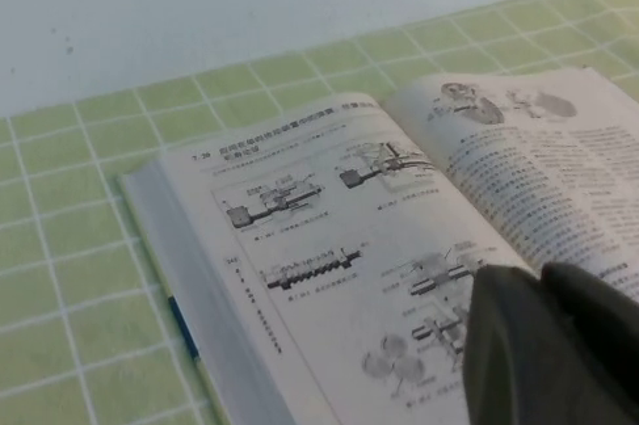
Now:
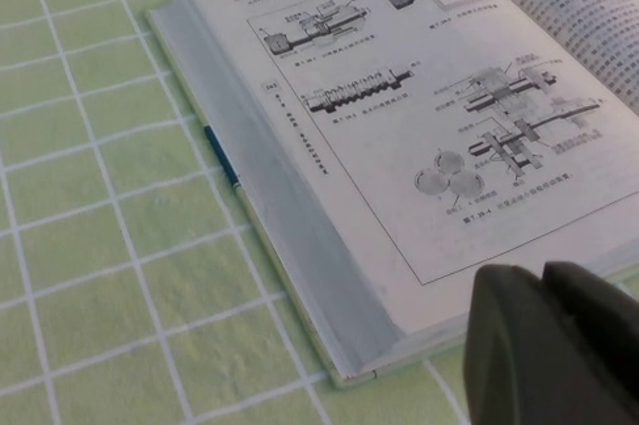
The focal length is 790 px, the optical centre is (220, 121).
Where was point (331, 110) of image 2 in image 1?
[286, 287]
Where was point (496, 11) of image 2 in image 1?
[437, 195]
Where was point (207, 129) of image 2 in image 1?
[172, 300]
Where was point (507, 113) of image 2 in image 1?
[446, 299]
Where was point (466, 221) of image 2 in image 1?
[408, 405]
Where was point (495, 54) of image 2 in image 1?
[436, 237]
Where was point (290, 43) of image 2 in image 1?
[251, 217]
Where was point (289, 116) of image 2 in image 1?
[248, 291]
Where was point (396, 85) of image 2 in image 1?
[347, 265]
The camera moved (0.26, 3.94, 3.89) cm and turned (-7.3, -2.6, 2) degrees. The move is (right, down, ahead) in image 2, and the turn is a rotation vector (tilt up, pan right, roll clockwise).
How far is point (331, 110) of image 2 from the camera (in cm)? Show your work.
In image 1: (286, 287)
Lens distortion: small
With the camera's turn undone = (286, 287) rotated by (7.3, 2.6, -2) degrees = (325, 182)
Parallax in y = 182 - 110 = 72 px
Pixels from centre = 182 - 121 = 61 px
Depth = (focal length × move down - pixels from centre × move ahead) / parallax = (790 × 3.94 - 61 × 3.89) / 72 = (3112.6 - 237.29) / 72 = 2875.31 / 72 = 39.9 cm
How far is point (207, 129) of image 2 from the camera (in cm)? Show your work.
In image 1: (172, 300)
Lens distortion: small
With the camera's turn undone = (172, 300) rotated by (7.3, 2.6, -2) degrees = (213, 197)
Parallax in y = 197 - 129 = 68 px
Pixels from centre = 197 - 121 = 76 px
Depth = (focal length × move down - pixels from centre × move ahead) / parallax = (790 × 3.94 - 76 × 3.89) / 68 = (3112.6 - 295.64) / 68 = 2816.96 / 68 = 41.4 cm
